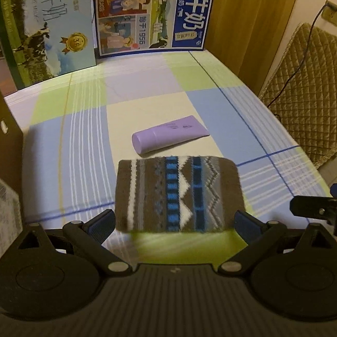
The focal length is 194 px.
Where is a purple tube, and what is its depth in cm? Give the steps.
Pixel: (168, 134)
Edges: (166, 122), (172, 145)
Span in the image = sqrt((172 - 166)^2 + (145 - 122)^2) = 24 px
Real span ≈ 3.2 cm
Depth = focal length * real span / span in the image = 194 * 3.2 / 24 = 25.9 cm
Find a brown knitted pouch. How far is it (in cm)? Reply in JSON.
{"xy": [178, 194], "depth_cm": 20.2}
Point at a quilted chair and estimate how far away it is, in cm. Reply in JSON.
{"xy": [320, 98], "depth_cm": 52.5}
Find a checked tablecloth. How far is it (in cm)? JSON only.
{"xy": [81, 145], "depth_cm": 24.9}
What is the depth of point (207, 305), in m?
0.043
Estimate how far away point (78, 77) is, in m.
0.342
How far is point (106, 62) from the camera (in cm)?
38.3
